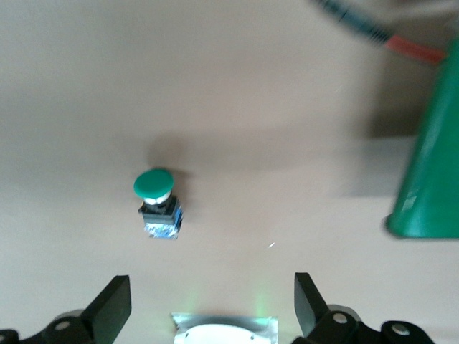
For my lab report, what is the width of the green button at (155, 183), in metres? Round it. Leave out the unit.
0.04
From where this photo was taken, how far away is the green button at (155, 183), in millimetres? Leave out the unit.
268
